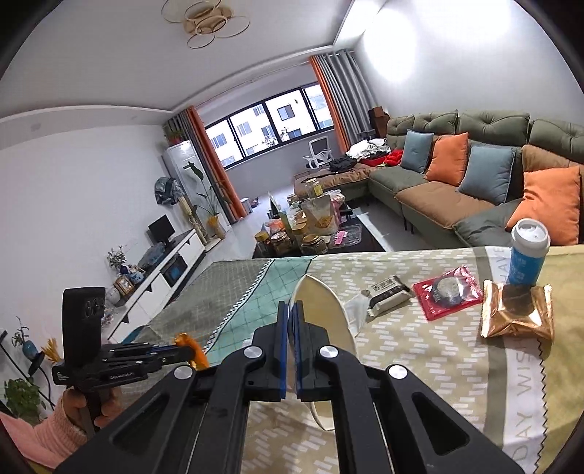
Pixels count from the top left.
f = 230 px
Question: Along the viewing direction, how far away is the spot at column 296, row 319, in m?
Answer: around 0.11m

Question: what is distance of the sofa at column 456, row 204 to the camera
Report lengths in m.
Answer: around 0.98m

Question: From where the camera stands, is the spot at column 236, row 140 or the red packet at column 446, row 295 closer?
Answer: the red packet at column 446, row 295

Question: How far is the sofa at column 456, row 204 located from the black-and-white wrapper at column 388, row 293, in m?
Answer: around 1.14m

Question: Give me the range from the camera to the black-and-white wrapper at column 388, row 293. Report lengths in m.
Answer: around 0.25m

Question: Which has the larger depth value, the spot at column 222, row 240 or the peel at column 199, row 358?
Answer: the spot at column 222, row 240

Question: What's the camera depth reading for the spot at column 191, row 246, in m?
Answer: around 2.76m

